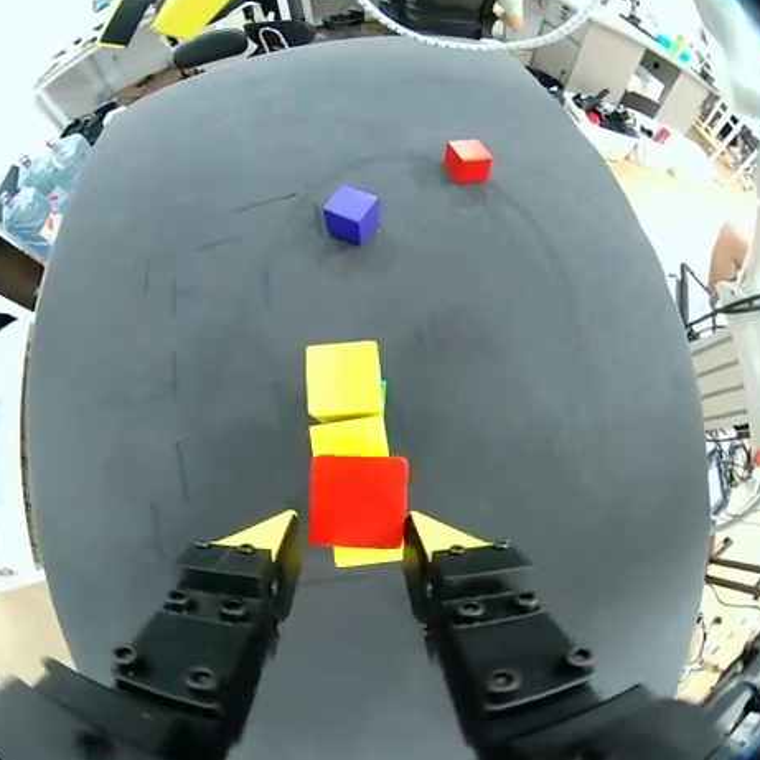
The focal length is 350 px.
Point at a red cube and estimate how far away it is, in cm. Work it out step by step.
Location: (361, 501)
Edge pixels: (310, 502), (408, 502)
Size in the image = 408 - 310 = 98 px
Actual size ~ 3.1 cm
Distance = focal length * actual size / size in the image = 350 * 3.1 / 98 = 11.1 cm
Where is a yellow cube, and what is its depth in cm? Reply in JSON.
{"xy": [351, 437], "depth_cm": 13.7}
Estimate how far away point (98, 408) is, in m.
0.243
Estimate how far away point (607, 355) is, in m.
0.221
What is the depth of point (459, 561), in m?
0.075
